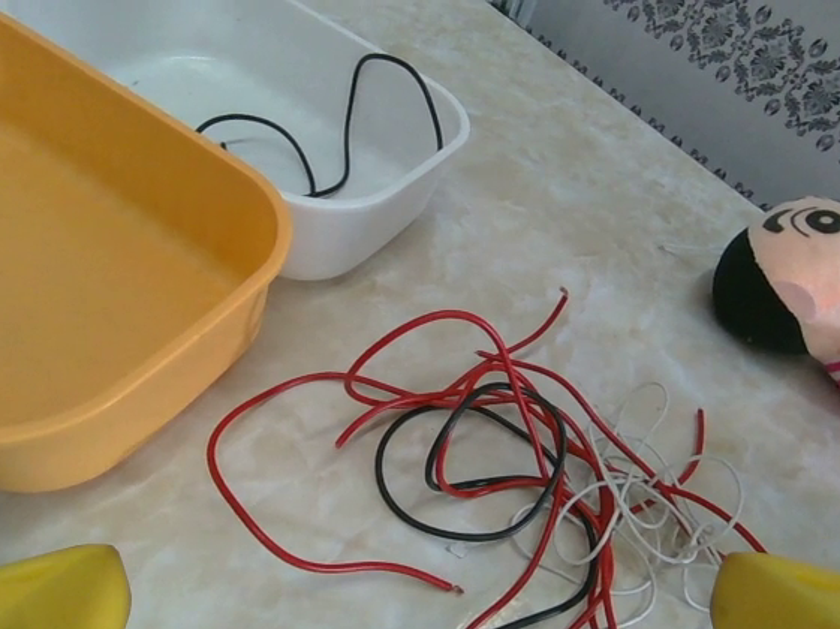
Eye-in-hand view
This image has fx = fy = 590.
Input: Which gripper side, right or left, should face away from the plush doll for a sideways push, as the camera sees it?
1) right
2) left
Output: 2) left
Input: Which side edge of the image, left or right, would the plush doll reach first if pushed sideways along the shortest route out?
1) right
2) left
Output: 1) right
